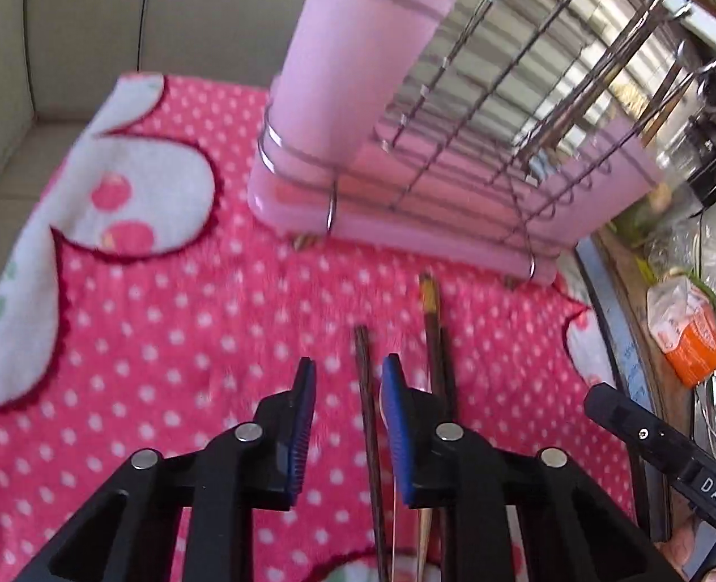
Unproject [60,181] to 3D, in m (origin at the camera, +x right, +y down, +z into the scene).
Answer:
(-0.197, -0.070, 0.160)

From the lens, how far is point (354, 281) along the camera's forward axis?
0.734 feet

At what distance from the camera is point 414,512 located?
0.539 feet

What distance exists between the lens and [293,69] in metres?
0.138

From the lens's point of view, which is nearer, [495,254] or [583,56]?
[495,254]

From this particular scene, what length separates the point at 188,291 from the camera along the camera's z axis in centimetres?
17.6

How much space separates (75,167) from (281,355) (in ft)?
0.639

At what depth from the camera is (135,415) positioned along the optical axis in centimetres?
13.4

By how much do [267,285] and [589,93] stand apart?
21.54 inches

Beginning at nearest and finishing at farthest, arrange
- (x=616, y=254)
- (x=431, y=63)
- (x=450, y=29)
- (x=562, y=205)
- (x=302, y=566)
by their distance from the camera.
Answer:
(x=302, y=566)
(x=562, y=205)
(x=616, y=254)
(x=450, y=29)
(x=431, y=63)

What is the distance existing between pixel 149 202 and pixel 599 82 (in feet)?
1.958

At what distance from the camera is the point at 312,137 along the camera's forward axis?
0.165 meters

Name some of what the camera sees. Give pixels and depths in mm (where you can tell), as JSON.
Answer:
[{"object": "blanket", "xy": [178, 328], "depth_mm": 164}, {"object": "rack", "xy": [518, 130]}]

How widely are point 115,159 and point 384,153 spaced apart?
196 millimetres

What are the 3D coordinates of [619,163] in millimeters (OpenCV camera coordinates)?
(183, -86, 179)

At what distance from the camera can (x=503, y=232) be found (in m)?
0.251

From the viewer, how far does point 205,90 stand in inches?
9.92

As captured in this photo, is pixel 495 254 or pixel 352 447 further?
pixel 495 254
